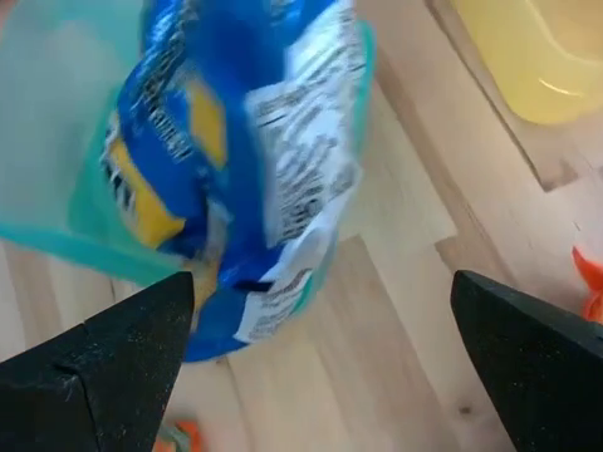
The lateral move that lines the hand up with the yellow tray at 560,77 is 88 mm right.
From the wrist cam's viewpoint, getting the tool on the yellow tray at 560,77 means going up.
